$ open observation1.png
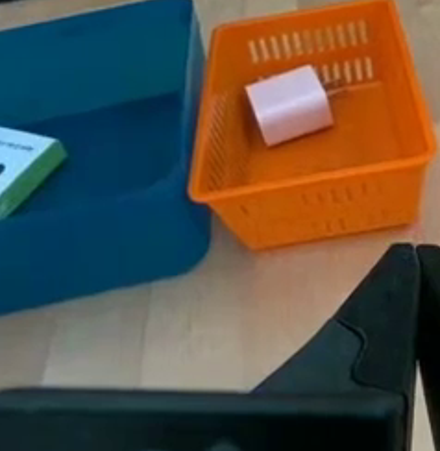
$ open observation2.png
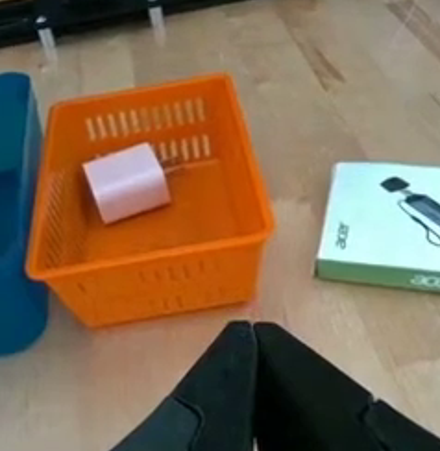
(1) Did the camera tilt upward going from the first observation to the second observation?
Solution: Yes
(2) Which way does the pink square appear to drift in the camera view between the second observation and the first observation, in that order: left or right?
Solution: Right
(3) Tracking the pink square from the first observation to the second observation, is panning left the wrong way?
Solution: No
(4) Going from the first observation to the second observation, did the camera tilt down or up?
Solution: Up
